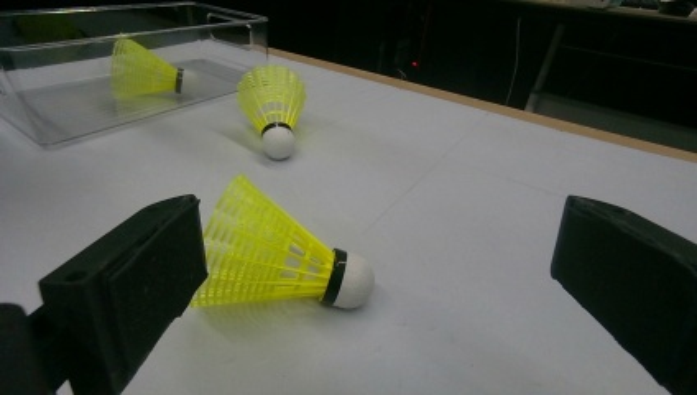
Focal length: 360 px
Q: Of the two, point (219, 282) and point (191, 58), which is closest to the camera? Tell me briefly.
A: Point (219, 282), by the look of it.
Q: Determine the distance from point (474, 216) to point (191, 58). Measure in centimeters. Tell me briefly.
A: Just about 30.3 cm.
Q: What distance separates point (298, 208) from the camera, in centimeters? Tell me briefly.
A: Close to 24.5 cm.
